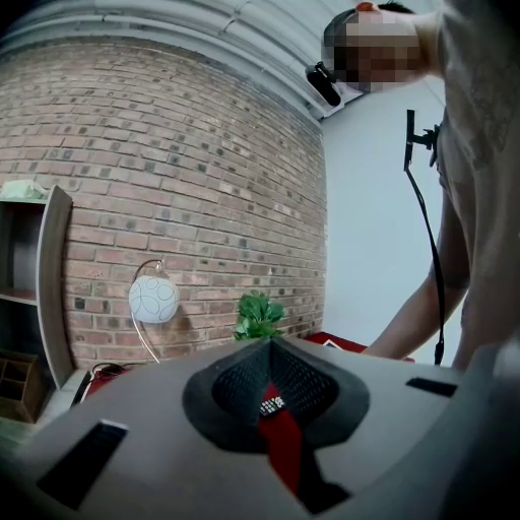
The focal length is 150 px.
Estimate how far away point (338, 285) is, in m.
1.04
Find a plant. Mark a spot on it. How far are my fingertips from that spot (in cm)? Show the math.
Where the fingertips would meet: pixel (277, 330), depth ≈ 11.0 cm
Plant: pixel (259, 315), depth ≈ 58.9 cm
Forward = object depth − fingertip depth = 58.9 − 11.0 = 47.9 cm
Right of the fingertips ≈ -3.7 cm
Down from the fingertips ≈ 16.7 cm
Straight-line distance = √(forward² + right² + down²) = √(47.9² + (-3.7)² + 16.7²) = 50.9 cm
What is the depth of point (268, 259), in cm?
79.5
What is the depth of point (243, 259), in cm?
70.6
